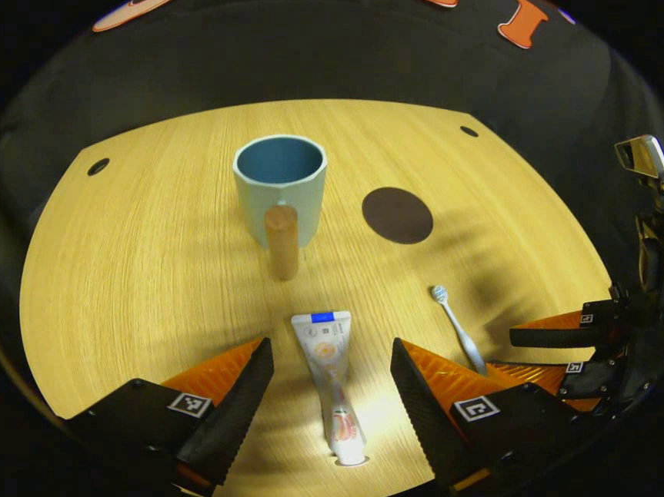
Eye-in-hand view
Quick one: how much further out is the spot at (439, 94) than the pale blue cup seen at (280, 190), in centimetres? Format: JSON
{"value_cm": 33.5}
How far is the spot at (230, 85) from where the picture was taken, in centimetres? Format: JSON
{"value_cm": 39.2}
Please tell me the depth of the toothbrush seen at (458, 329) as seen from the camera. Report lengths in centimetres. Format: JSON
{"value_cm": 20.9}
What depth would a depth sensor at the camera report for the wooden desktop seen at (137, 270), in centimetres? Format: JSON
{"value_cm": 21.2}
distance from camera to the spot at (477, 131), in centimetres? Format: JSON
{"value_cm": 49.9}
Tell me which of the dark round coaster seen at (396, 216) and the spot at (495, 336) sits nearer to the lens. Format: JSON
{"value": "spot at (495, 336)"}
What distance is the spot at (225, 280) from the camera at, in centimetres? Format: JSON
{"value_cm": 21.9}
